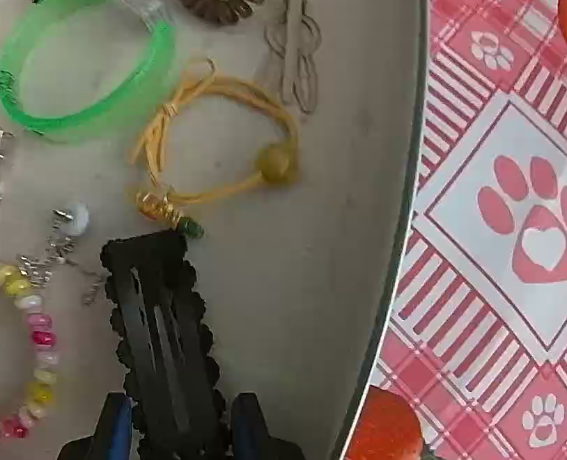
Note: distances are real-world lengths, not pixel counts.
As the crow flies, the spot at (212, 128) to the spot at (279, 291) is 0.06 metres.
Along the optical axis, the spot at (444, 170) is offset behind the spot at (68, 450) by 0.06 metres.
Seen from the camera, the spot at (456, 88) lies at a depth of 0.15 metres.
